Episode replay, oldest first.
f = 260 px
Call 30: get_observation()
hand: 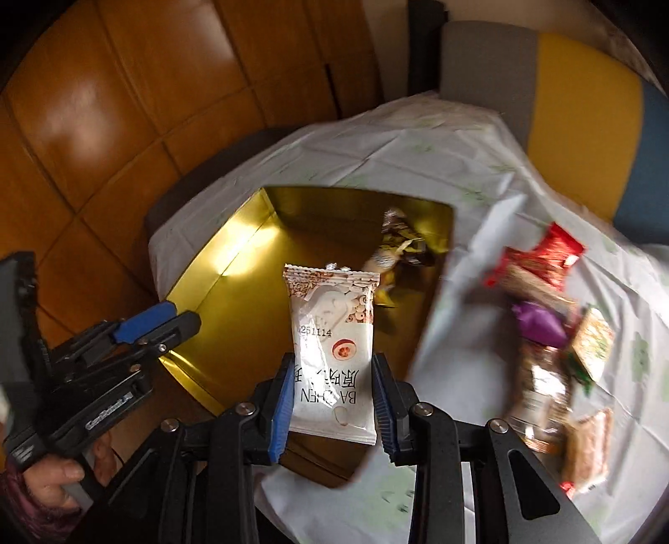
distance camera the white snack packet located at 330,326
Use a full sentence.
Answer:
Along the camera's viewing axis, the white snack packet located at 330,326 is 11.7 centimetres out.
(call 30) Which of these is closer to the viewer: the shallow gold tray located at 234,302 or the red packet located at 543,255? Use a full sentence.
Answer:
Weighing the shallow gold tray located at 234,302 against the red packet located at 543,255 for camera distance, the nearer is the red packet.
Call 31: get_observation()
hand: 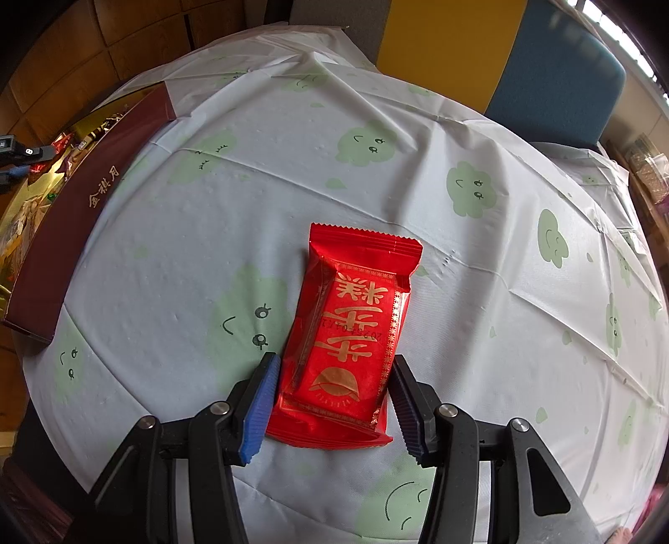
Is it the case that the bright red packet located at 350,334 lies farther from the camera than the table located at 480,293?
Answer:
No
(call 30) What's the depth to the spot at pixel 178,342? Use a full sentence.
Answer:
In camera coordinates, the spot at pixel 178,342 has a depth of 14.8 centimetres.
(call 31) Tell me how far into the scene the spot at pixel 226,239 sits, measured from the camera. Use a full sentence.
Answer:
The distance from the camera to the spot at pixel 226,239 comes out to 14.3 centimetres.
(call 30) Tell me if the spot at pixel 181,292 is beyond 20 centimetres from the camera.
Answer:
Yes
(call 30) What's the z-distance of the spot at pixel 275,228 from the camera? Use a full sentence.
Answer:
Seen from the camera, the spot at pixel 275,228 lies at a depth of 36.5 centimetres.
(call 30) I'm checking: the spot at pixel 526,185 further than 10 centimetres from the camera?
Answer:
Yes
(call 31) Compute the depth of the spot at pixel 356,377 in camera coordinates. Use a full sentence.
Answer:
The spot at pixel 356,377 is at a depth of 10.5 centimetres.
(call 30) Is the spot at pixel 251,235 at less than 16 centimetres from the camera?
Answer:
No
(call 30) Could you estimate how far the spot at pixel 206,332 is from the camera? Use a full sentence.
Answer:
Relative to the camera, the spot at pixel 206,332 sits at a depth of 28.7 centimetres.
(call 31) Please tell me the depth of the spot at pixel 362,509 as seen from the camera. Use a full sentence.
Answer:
The estimated depth of the spot at pixel 362,509 from the camera is 9.3 centimetres.
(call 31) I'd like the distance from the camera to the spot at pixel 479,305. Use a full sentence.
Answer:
The z-distance from the camera to the spot at pixel 479,305 is 13.7 centimetres.
